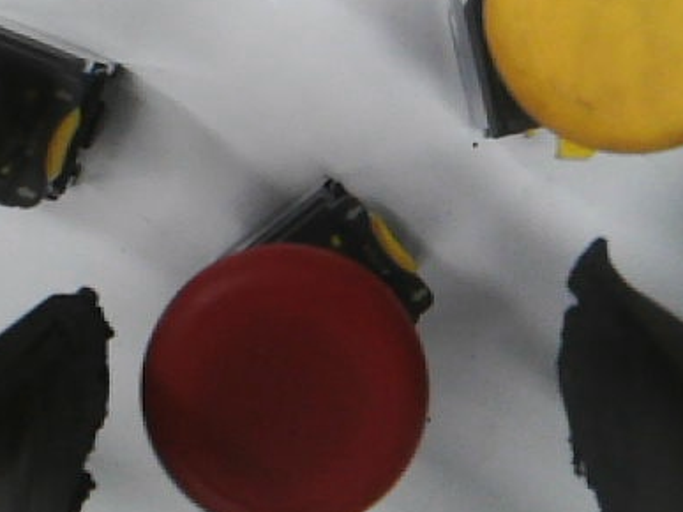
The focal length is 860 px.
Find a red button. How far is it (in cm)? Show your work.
Location: (286, 387)
Opposite edges: (209, 266), (391, 489)
Size in the image = √((391 - 209)² + (489 - 266)²) = 288 px
Real size ≈ 3.8 cm
Depth = focal length × real size / size in the image = 860 × 3.8 / 288 = 11.3 cm
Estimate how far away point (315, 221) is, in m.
0.15
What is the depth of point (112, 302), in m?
0.19
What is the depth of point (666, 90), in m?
0.11
